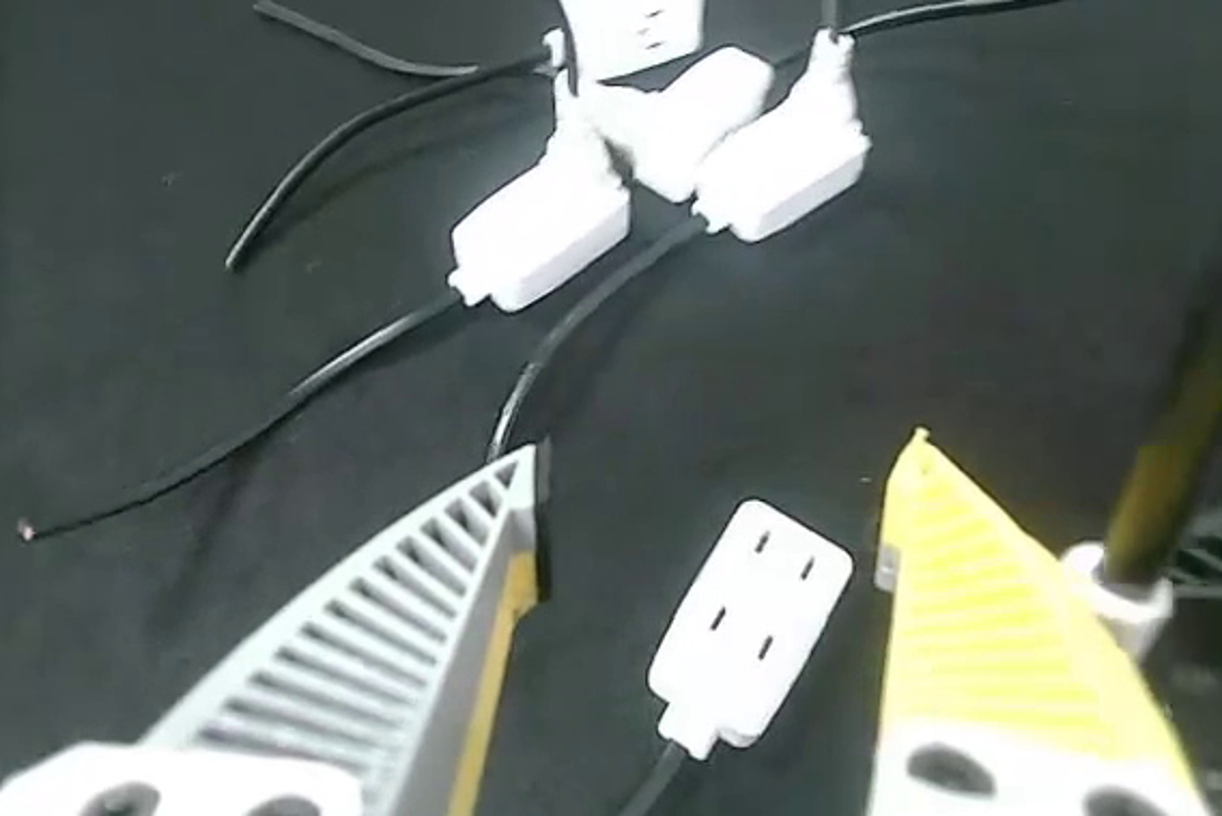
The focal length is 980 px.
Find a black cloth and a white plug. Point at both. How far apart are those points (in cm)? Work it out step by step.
Black cloth: at (988, 296), depth: about 29.3 cm
White plug: at (743, 631), depth: about 21.6 cm
Gap in the image plane: about 11.3 cm
Depth gap = 29.3 - 21.6 = 7.7 cm
Distance = sqrt(gap in the image plane^2 + depth gap^2) = sqrt(11.3^2 + 7.7^2) = 13.7 cm
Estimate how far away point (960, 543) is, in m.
0.11
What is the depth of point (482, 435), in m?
0.26
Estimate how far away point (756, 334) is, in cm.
28.1
